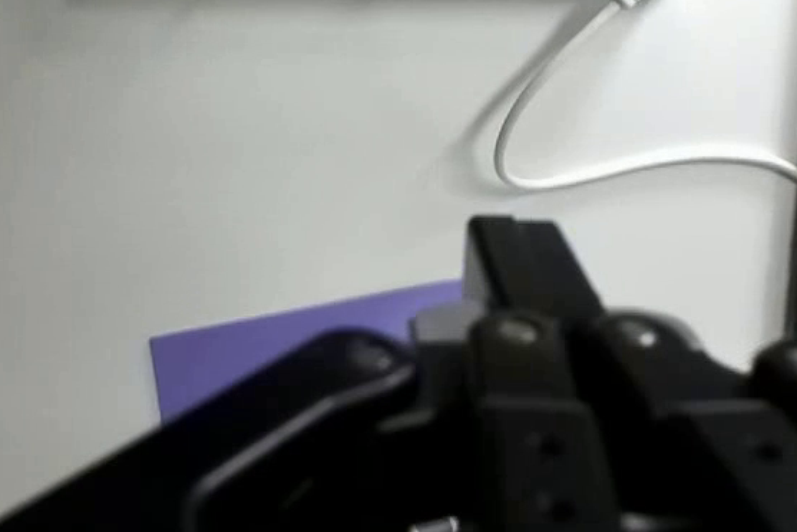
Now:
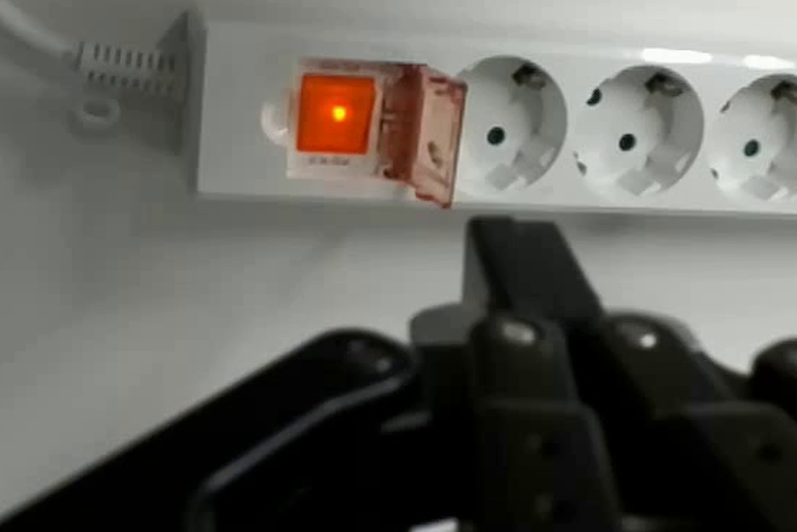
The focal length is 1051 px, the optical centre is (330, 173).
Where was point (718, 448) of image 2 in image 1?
on the gripper
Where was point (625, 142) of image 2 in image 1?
out of view
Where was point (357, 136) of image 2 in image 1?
out of view
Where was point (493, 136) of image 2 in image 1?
out of view
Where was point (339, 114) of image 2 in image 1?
out of view
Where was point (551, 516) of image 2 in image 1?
on the gripper
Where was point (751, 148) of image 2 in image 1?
out of view
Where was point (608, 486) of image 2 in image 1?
on the gripper
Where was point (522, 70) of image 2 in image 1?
out of view
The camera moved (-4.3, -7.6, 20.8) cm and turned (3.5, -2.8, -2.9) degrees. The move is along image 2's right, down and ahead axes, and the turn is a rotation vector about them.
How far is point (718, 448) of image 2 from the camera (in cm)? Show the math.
Same point in image 1: it moves with the camera, so can't triangulate
Depth by eye ≈ 9.8 cm
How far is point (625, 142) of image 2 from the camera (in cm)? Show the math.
Same point in image 1: out of view, so can't triangulate
Depth by eye ≈ 31.8 cm
